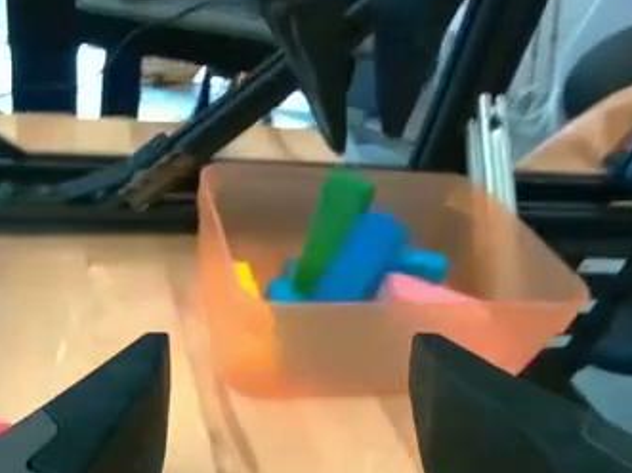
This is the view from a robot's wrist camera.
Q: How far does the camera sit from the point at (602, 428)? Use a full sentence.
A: Relative to the camera, the point at (602, 428) sits at a depth of 7.5 cm.
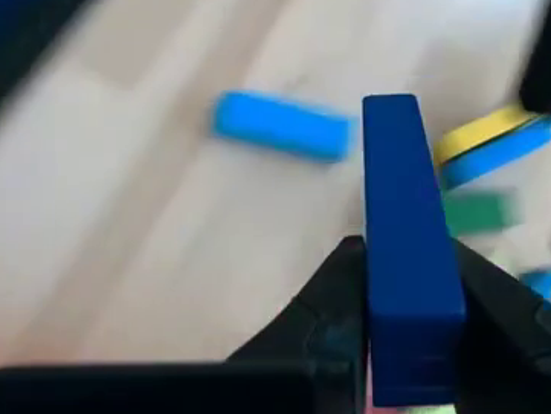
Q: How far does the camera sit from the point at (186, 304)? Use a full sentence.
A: Relative to the camera, the point at (186, 304) sits at a depth of 26.7 cm.
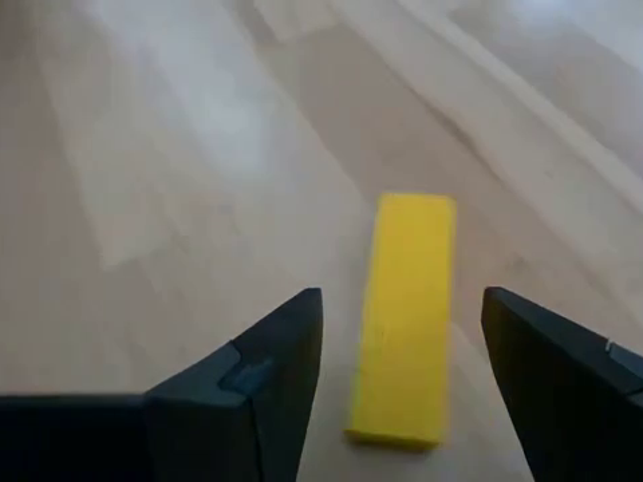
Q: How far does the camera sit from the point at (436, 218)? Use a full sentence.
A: Relative to the camera, the point at (436, 218) sits at a depth of 13.9 cm.
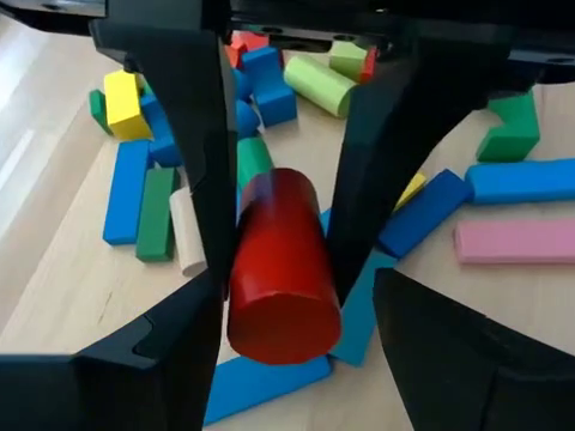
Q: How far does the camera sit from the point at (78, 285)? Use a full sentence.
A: Relative to the camera, the point at (78, 285) sits at a depth of 28.5 cm.
